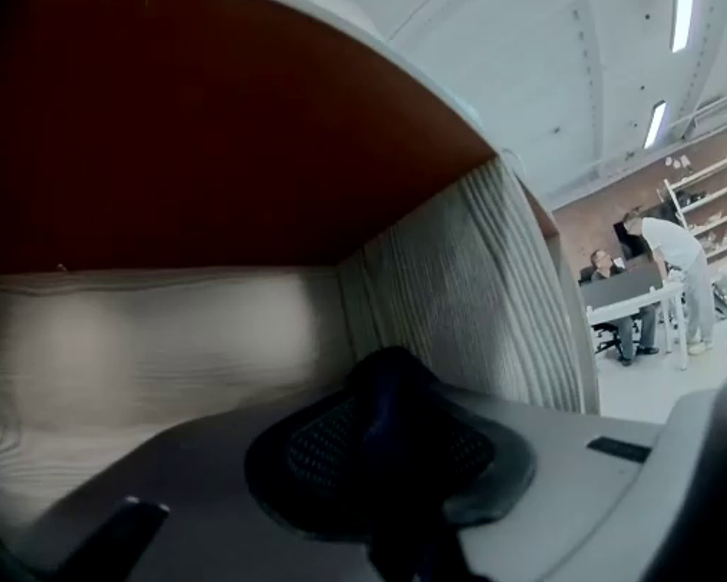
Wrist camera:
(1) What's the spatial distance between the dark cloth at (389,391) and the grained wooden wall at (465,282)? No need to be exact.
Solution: 6 cm
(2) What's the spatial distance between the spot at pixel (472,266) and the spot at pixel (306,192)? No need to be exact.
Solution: 7 cm
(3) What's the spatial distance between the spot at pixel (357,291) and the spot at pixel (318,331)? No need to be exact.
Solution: 4 cm
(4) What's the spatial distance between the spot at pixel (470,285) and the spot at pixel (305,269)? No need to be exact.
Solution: 12 cm
